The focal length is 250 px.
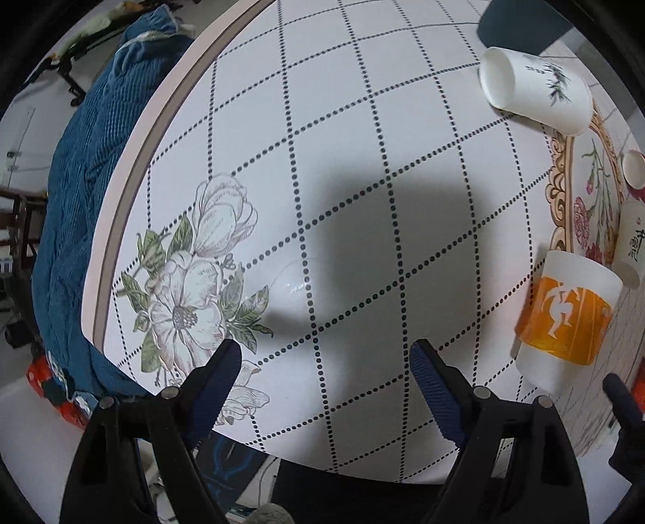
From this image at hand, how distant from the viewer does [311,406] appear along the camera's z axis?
16.4 centimetres

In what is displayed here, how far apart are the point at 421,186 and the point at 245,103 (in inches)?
5.49

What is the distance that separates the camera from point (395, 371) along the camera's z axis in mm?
162

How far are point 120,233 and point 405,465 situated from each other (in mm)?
331

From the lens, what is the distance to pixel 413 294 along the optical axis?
157 mm

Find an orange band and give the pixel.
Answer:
[564,322]

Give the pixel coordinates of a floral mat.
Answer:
[564, 193]

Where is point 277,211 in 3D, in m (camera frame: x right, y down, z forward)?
(-0.030, -0.040, 0.154)

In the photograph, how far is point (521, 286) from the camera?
15.4 centimetres

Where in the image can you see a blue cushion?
(80, 162)

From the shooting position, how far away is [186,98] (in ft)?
0.469

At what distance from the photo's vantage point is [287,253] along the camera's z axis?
0.156m

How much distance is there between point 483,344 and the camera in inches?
6.24

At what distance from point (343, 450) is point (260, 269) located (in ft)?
0.537

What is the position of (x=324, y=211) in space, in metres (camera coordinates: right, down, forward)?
(0.000, -0.039, 0.153)

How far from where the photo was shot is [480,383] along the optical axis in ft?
0.528

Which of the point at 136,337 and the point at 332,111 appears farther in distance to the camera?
the point at 136,337

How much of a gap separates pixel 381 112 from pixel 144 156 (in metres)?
0.191
